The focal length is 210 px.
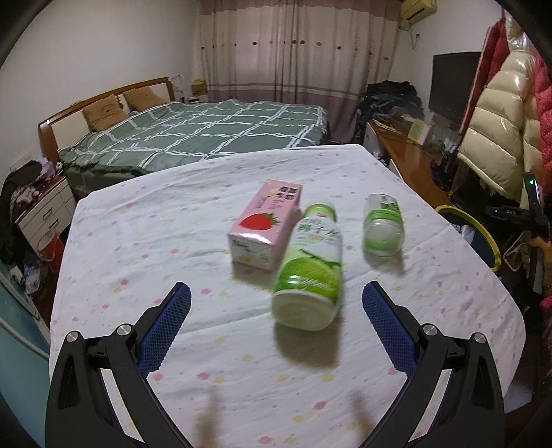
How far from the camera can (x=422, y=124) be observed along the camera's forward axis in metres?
1.258

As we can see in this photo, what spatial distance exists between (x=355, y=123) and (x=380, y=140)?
1395 millimetres

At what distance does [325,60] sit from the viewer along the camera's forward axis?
6.914ft

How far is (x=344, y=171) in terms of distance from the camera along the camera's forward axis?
0.388 m

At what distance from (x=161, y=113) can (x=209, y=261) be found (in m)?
2.233

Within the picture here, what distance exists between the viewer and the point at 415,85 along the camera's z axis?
1634 mm

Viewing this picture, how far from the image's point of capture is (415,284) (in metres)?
0.198

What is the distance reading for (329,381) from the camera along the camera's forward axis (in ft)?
0.427

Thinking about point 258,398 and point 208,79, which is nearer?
point 258,398

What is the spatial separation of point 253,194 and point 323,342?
23.3 cm

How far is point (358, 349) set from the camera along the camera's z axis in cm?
15.0

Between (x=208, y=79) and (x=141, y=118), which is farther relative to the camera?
(x=208, y=79)

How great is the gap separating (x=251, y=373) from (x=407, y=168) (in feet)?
3.712

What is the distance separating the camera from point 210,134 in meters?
1.144

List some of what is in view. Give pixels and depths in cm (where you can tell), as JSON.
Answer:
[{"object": "small green-labelled bottle", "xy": [383, 227], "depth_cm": 21.2}, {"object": "large green bottle", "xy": [311, 272], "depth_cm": 14.7}, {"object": "green checked bed", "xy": [207, 138], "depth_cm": 107.6}, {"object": "pink strawberry milk carton", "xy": [266, 227], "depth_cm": 20.3}, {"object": "dotted white tablecloth", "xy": [173, 241], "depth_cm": 23.8}, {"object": "bin", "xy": [483, 234]}]

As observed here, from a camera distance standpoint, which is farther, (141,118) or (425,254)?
(141,118)

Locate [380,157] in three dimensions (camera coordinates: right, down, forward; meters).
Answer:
(0.785, -0.514, 1.363)

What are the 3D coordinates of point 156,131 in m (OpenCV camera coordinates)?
(-0.876, -0.712, 1.289)
